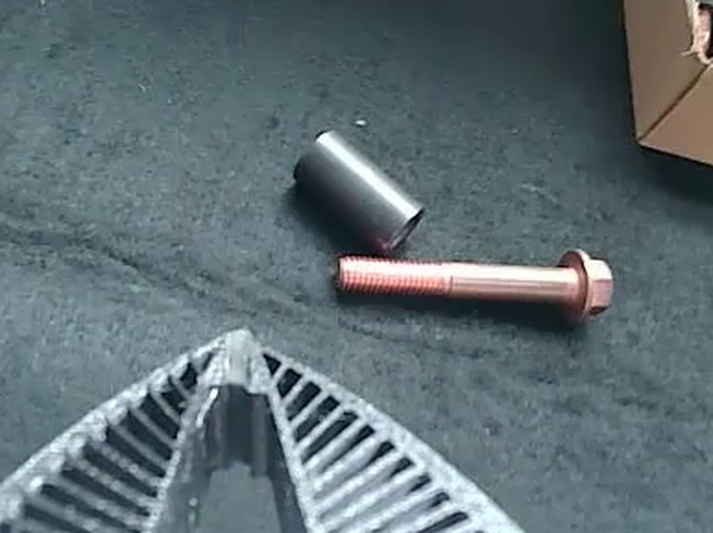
estimated 3D distance, the spot at (503, 439) to the spot at (12, 157)	0.144 metres
estimated 3D distance, the spot at (220, 54) to the spot at (549, 74)	0.114 metres
estimated 3D distance, the spot at (553, 305) to the spot at (366, 369)	0.062 metres
